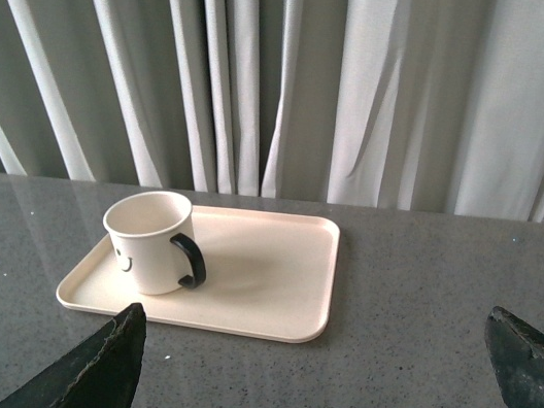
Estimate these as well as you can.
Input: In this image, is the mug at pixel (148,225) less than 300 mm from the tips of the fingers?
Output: no
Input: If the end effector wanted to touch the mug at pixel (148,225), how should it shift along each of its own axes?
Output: 169 mm left, 176 mm down, 348 mm forward
